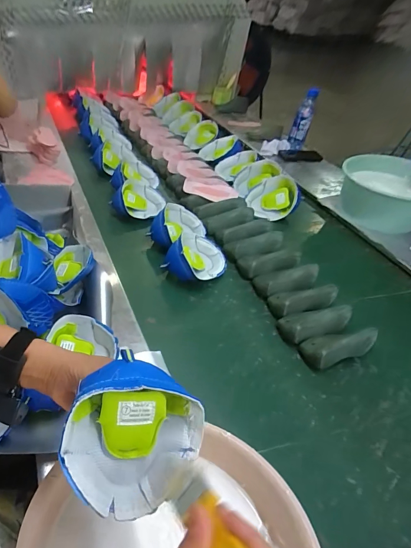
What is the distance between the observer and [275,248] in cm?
101.4

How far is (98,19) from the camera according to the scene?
6.187 feet

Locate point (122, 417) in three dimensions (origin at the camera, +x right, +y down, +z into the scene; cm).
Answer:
(-7.4, 13.1, 27.7)

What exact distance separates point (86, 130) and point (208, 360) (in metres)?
1.293

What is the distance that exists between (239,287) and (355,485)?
0.510 meters

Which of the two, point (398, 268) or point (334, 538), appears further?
point (398, 268)

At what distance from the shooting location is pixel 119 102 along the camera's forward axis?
1.903 m

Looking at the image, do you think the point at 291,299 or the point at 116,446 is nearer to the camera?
the point at 116,446

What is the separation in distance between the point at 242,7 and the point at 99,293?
195.7cm

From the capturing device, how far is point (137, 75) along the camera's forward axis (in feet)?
6.738

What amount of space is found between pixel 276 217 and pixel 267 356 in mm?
641

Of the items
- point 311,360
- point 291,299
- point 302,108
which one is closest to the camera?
point 311,360

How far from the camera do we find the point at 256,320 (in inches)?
33.61

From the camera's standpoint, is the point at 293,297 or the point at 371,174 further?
the point at 371,174

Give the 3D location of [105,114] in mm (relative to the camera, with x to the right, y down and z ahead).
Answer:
(-513, -730, 1771)

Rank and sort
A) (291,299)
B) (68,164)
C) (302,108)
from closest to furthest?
(291,299), (68,164), (302,108)

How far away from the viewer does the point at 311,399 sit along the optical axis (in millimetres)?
694

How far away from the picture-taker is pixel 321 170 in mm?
1665

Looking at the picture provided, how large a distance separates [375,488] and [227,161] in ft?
4.010

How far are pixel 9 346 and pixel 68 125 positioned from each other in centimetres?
189.9

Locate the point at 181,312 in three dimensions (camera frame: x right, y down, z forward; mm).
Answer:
(-65, 104, 813)

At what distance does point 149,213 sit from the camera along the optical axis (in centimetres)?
111.2

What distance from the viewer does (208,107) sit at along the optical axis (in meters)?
2.200
